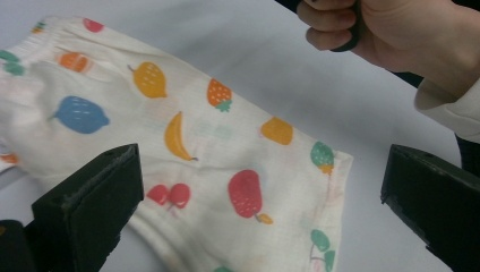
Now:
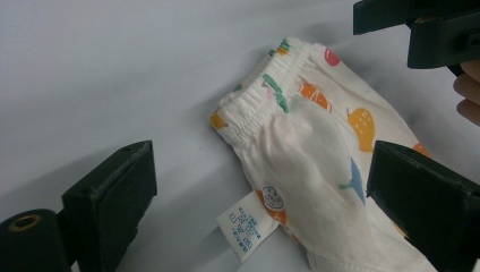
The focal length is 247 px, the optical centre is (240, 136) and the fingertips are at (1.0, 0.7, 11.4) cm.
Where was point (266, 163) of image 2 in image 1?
out of view
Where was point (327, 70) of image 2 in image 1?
[89, 36]
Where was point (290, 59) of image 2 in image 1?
[45, 35]
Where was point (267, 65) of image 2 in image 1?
[17, 44]
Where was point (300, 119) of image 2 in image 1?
[32, 79]
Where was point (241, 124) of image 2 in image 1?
out of view
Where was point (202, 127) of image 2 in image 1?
out of view
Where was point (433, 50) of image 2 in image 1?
out of view
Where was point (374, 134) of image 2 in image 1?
[165, 81]
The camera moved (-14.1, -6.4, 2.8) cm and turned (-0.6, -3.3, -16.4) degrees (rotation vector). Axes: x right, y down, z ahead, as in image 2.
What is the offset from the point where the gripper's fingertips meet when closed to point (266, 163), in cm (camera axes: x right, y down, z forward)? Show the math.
In image 1: out of view, so can't triangulate
Estimated depth ≈ 12.5 cm
Right of the camera = (x - centre x) * depth / focal length = (266 - 240) * 12.5 / 247 = 1.3 cm
Down from the camera = (y - centre y) * depth / focal length = (163 - 136) * 12.5 / 247 = 1.4 cm
From the fingertips = (right, down, depth) - fingertips = (1.3, 1.4, 12.5) - (1.0, 0.7, 11.4) = (0.3, 0.7, 1.1) cm
Is that point where the fingertips would close? maybe
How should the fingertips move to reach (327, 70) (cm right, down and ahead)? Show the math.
In image 1: (89, 36)
Lens distortion: small
With the camera's turn undone = (89, 36) rotated by (0.6, 3.3, 16.4) degrees = (140, 0)
Disparity in x = 140 - 327 = -187 px
Pixels from centre = 140 - 240 = -100 px
Depth = (focal length * move right - pixels from centre * move ahead) / disparity = (247 * (-14.1) - (-100) * 2.8) / (-187) = (-3482.7 - (-280)) / (-187) = -3202.7 / (-187) = 17.1 cm
Right of the camera = (x - centre x) * depth / focal length = (327 - 240) * 17.1 / 247 = 6.0 cm
Down from the camera = (y - centre y) * depth / focal length = (70 - 136) * 17.1 / 247 = -4.6 cm
From the fingertips = (right, down, depth) - fingertips = (6.0, -4.6, 17.1) - (1.0, 0.7, 11.4) = (5.0, -5.3, 5.7) cm
Is that point where the fingertips would close? no
